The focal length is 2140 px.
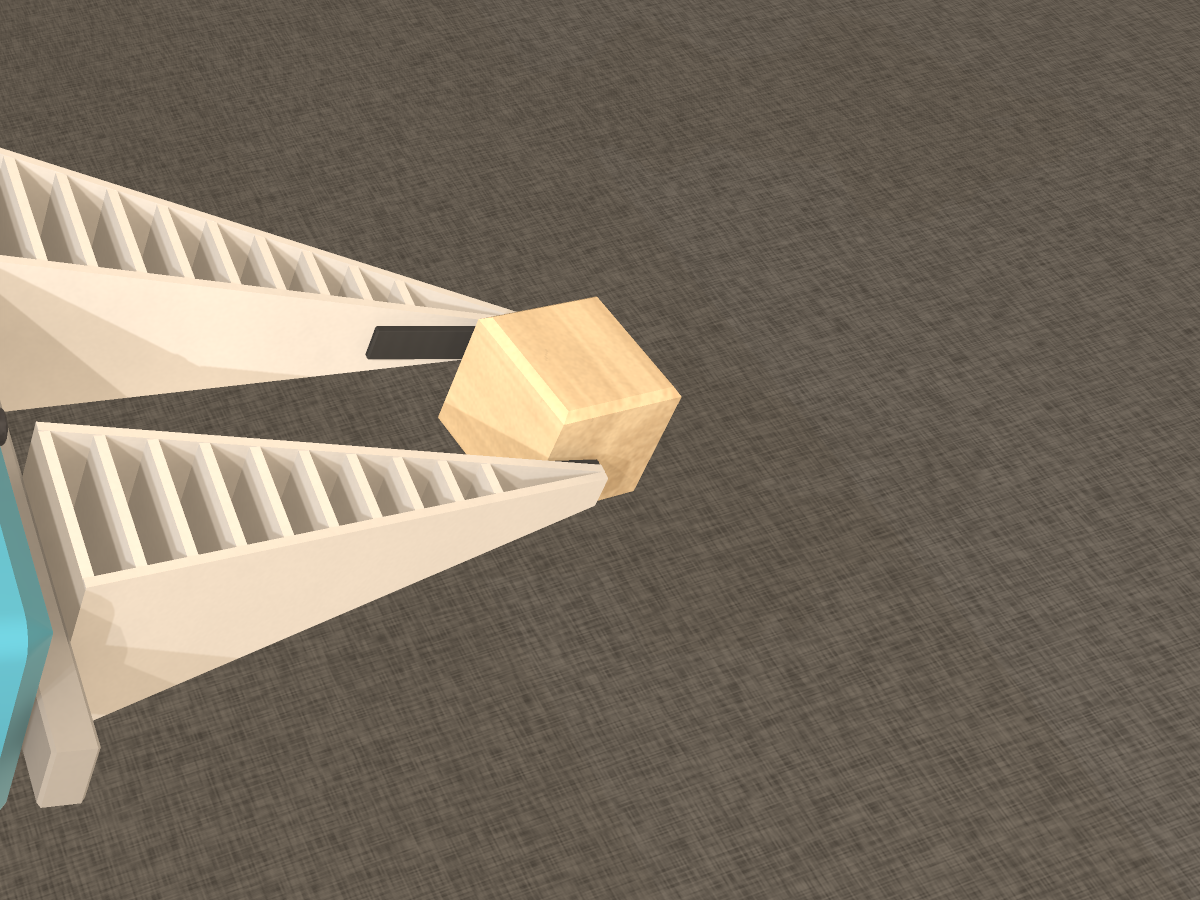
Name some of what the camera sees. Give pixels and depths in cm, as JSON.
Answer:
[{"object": "block", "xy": [560, 392], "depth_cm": 32.5}]

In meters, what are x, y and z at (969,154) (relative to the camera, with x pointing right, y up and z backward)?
(0.299, 0.239, -1.726)

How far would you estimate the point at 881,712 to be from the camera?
1269mm

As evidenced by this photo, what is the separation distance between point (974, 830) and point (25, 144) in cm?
99.9

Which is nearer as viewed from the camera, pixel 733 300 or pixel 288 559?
pixel 288 559

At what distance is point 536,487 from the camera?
31.8 cm

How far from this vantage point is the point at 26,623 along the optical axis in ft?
0.808

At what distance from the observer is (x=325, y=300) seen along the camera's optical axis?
1.073 ft

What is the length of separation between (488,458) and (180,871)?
926mm

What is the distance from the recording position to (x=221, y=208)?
1.684 m

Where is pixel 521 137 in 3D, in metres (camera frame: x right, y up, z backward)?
(-0.065, 0.257, -1.756)

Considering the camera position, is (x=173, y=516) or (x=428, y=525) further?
(x=428, y=525)

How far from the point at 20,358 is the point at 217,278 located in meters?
0.032

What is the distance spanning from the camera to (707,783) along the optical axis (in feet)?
4.033

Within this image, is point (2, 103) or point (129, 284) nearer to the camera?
point (129, 284)

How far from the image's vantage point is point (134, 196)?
0.324 m

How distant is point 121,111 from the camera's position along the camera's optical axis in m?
1.796

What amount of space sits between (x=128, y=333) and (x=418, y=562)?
0.182 feet
